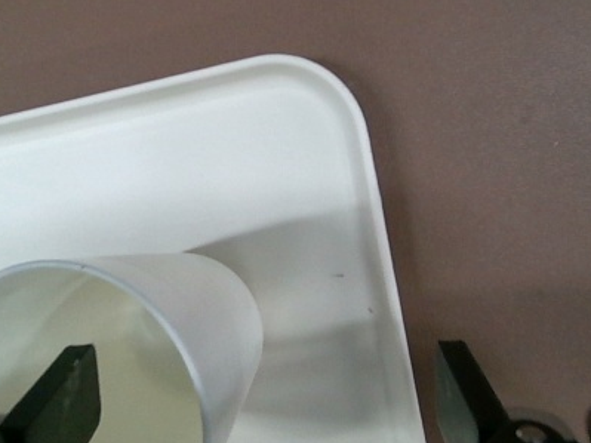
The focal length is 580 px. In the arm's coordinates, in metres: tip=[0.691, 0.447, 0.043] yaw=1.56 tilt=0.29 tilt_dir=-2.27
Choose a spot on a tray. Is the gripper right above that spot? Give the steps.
Tray: at (239, 162)
Going straight down, the gripper lands at: (299, 318)
Offset right in the image ≈ -0.021 m
Offset up in the image ≈ 0.056 m
Image right, in the arm's axes = (cos(yaw), sin(yaw)) = (cos(1.56), sin(1.56)) = (0.011, 1.000)
Image up, in the arm's axes = (-sin(yaw), cos(yaw)) = (-1.000, 0.011)
Move = offset right × image right + offset up × image up = -0.021 × (0.011, 1.000) + 0.056 × (-1.000, 0.011) = (-0.056, -0.020) m
New position = tip + move = (0.691, 0.447) + (-0.056, -0.020) = (0.635, 0.427) m
Distance to move = √((-0.056)² + (-0.020)²) = 0.059 m
Lined up (within 0.02 m)? 0.059 ≥ 0.02, so no
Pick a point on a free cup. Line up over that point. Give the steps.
Free cup: at (171, 322)
Going straight down, the gripper lands at: (299, 318)
Offset right in the image ≈ -0.012 m
Offset up in the image ≈ 0.016 m
Image right, in the arm's axes = (cos(yaw), sin(yaw)) = (cos(1.56), sin(1.56)) = (0.011, 1.000)
Image up, in the arm's axes = (-sin(yaw), cos(yaw)) = (-1.000, 0.011)
Move = offset right × image right + offset up × image up = -0.012 × (0.011, 1.000) + 0.016 × (-1.000, 0.011) = (-0.016, -0.012) m
New position = tip + move = (0.691, 0.447) + (-0.016, -0.012) = (0.675, 0.435) m
Distance to move = √((-0.016)² + (-0.012)²) = 0.02000 m
Lined up before moving (within 0.02 m)? 0.02000 ≥ 0.02, so no
